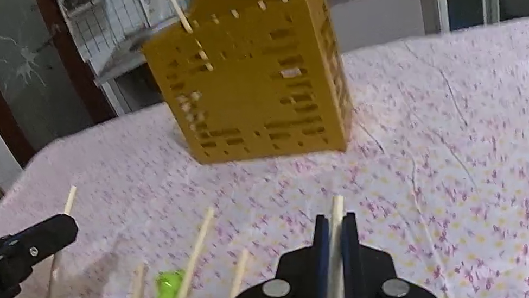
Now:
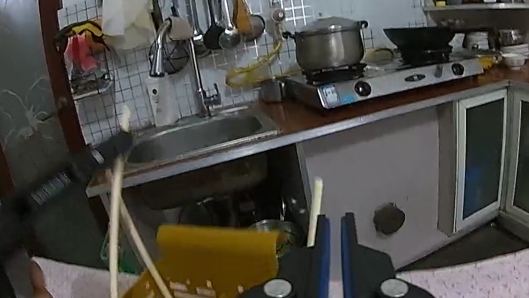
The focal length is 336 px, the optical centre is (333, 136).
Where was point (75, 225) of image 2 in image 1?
hidden
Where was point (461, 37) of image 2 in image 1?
out of view
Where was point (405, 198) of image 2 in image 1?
hidden
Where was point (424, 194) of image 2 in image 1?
hidden
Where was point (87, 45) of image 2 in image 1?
out of view
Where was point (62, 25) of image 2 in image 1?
out of view
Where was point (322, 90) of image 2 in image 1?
out of view
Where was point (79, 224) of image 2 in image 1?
hidden
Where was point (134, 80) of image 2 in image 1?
out of view
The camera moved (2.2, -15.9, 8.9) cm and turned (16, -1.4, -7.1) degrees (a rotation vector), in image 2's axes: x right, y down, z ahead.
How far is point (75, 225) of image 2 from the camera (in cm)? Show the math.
In image 1: hidden, so can't triangulate
Estimated depth ≈ 124.3 cm
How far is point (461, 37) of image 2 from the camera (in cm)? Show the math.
In image 1: out of view, so can't triangulate
Estimated depth ≈ 166.1 cm
